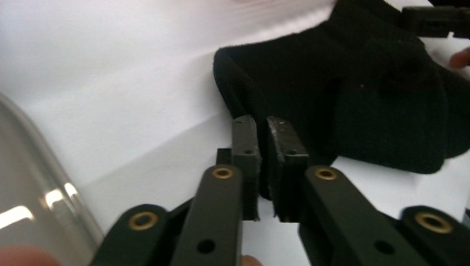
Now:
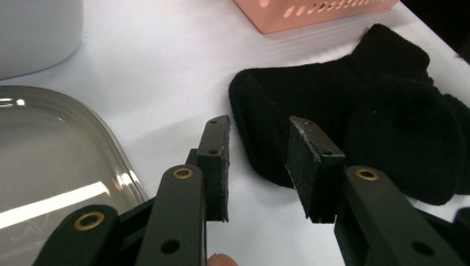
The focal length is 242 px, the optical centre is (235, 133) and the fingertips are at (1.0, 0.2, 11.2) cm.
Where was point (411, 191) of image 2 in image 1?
[406, 164]
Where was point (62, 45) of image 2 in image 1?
out of view
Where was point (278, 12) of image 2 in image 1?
out of view
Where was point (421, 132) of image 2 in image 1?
[408, 97]
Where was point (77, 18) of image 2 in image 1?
out of view
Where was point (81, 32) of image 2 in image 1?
out of view
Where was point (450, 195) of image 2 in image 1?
[439, 164]
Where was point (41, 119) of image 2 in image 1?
out of view
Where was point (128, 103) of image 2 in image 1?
[56, 84]
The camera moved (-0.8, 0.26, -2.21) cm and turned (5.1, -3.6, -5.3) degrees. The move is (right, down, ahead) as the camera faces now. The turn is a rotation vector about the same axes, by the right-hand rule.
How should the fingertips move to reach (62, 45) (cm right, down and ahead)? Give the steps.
Same point in image 1: out of view, so can't triangulate
Depth by eye ~ 10.6 cm
Right of the camera = (x - centre x) * depth / focal length = (62 - 235) * 10.6 / 242 = -7.6 cm
Down from the camera = (y - centre y) * depth / focal length = (45 - 133) * 10.6 / 242 = -3.9 cm
Offset = (right, down, depth) - fingertips = (-7.6, -3.9, 10.6) - (1.0, 0.2, 11.2) = (-8.6, -4.1, -0.6) cm
Between the fingers? no
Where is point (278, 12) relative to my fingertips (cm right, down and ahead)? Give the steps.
Same point in image 1: out of view, so can't triangulate
Depth by eye ~ 17.0 cm
Right of the camera = (x - centre x) * depth / focal length = (278 - 235) * 17.0 / 242 = 3.0 cm
Down from the camera = (y - centre y) * depth / focal length = (12 - 133) * 17.0 / 242 = -8.5 cm
Offset = (right, down, depth) - fingertips = (3.0, -8.5, 17.0) - (1.0, 0.2, 11.2) = (2.0, -8.7, 5.8) cm
Between the fingers? no
